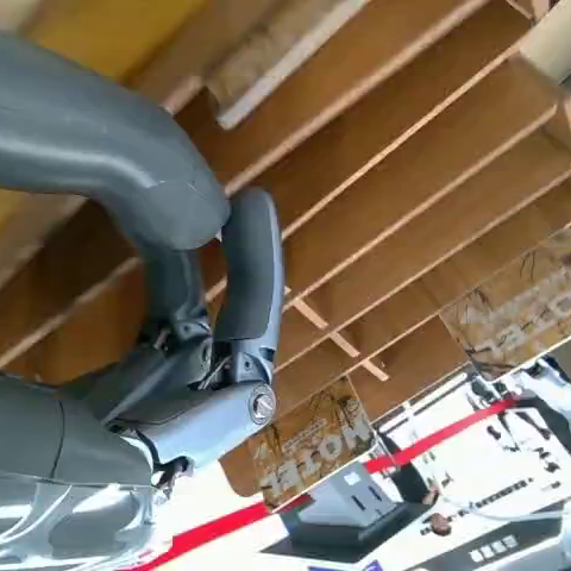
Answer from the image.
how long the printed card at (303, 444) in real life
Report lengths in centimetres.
Probably 5.6 centimetres.
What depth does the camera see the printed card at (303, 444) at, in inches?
Roughly 8.5 inches from the viewpoint.
